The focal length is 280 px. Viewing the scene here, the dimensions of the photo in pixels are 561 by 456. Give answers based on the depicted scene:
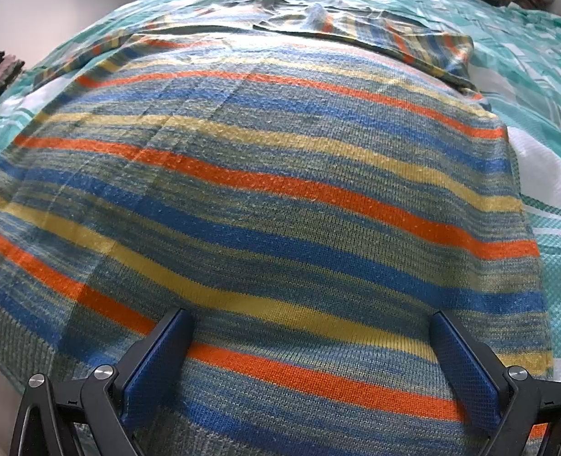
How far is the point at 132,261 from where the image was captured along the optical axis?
11.0cm

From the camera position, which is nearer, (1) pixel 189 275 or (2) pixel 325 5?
(1) pixel 189 275

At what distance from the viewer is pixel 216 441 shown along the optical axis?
0.070 metres

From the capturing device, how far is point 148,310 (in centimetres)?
10.5

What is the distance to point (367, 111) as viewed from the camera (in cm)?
14.9

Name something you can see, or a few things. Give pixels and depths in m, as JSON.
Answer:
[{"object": "striped sweater", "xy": [259, 204], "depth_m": 0.119}]

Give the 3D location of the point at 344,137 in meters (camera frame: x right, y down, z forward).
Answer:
(0.032, -0.047, 0.136)

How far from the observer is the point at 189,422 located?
0.075 metres

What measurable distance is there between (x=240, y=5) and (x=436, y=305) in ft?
1.558

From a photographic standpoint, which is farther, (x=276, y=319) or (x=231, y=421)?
(x=276, y=319)

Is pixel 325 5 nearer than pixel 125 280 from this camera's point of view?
No

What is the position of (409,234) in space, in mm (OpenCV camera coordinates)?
(55, 3, 112)

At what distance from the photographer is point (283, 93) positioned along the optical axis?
159 mm

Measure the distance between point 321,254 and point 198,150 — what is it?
0.081 metres

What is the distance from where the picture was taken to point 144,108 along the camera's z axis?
0.524 ft

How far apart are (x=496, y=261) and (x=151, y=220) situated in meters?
0.163

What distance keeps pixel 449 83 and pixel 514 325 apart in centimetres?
23.7

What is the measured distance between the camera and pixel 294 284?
0.345 ft
